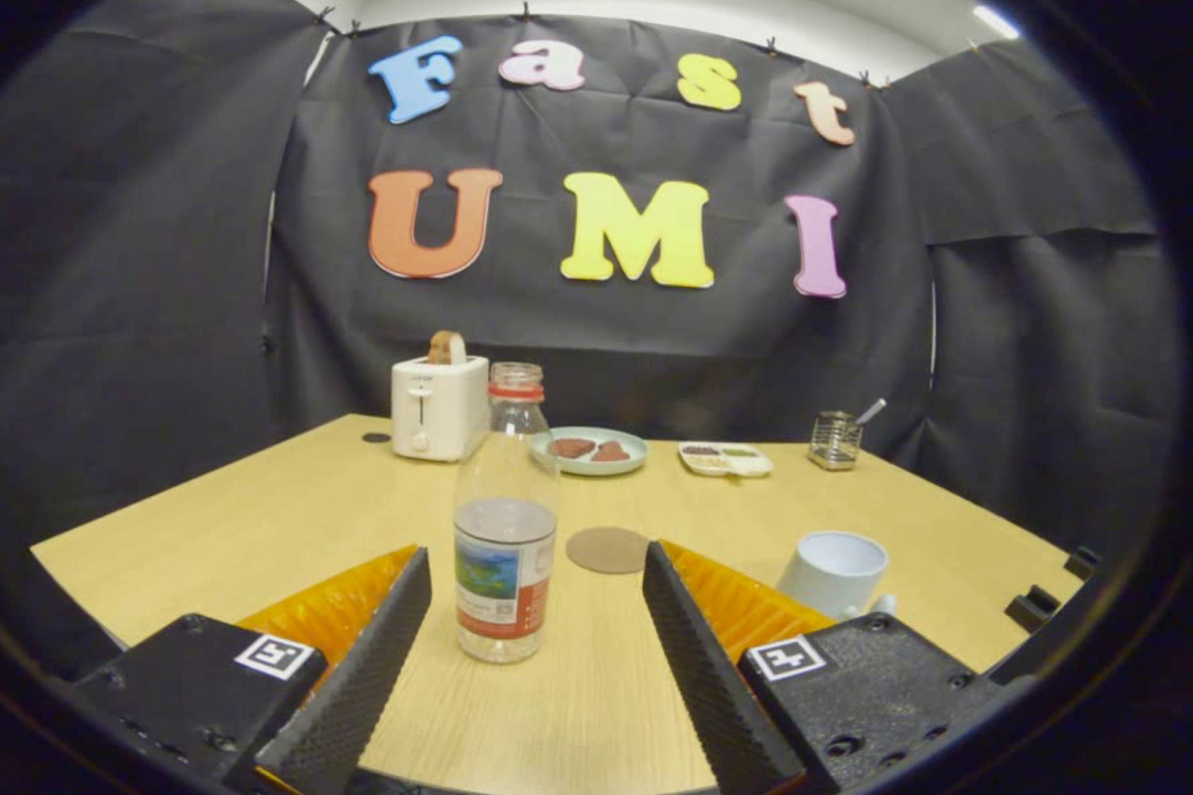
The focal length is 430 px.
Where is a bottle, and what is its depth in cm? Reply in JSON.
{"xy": [505, 487], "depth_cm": 20.9}
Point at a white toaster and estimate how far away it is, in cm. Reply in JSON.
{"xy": [439, 393], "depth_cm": 65.4}
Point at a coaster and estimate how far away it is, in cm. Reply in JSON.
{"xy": [607, 548], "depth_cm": 42.5}
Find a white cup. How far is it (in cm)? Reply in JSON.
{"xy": [833, 572], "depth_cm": 20.3}
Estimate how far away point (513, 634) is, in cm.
21.7
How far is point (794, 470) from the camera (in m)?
0.680
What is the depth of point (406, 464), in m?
0.643
